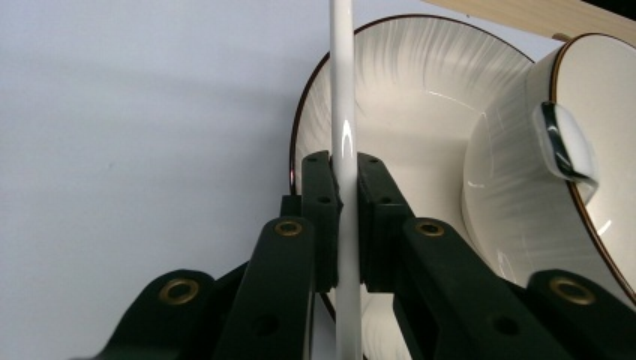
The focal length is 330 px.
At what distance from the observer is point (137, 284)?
0.109 meters

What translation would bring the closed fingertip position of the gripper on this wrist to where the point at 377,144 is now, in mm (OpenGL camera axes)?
(18, 19, -43)

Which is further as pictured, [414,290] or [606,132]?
[606,132]

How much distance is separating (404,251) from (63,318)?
10.5 cm

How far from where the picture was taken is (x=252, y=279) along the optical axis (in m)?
0.059

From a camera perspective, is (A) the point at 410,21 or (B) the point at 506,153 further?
(A) the point at 410,21

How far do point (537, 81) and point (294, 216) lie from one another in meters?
0.090

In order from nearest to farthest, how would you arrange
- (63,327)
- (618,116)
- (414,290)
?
1. (414,290)
2. (63,327)
3. (618,116)

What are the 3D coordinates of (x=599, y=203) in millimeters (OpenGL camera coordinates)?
(133, -11, -153)

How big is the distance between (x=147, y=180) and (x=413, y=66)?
5.41 inches

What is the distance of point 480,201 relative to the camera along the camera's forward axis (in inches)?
4.58

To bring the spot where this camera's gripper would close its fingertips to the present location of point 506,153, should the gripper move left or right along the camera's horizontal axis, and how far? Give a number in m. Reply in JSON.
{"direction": "right", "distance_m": 0.052}

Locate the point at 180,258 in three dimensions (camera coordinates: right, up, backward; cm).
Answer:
(-4.9, -2.8, -11.6)

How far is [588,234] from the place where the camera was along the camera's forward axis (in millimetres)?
82

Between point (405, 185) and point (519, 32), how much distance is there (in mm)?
175

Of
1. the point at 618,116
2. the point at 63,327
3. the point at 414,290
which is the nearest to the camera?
the point at 414,290

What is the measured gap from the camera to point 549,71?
0.102m

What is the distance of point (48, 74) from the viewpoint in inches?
4.81

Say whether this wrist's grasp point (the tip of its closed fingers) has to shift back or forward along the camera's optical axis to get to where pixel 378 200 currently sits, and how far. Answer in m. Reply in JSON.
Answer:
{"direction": "back", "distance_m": 0.031}

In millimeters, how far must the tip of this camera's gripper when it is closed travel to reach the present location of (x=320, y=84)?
44

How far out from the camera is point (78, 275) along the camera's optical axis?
0.104 meters

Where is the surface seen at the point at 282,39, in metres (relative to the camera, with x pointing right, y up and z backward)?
(-0.018, 0.072, -0.166)

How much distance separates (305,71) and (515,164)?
0.106 metres

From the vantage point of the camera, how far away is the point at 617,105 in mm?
143

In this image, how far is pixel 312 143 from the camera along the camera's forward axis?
0.427 feet

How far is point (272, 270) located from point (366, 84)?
11.9cm

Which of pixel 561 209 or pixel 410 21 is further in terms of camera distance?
pixel 410 21
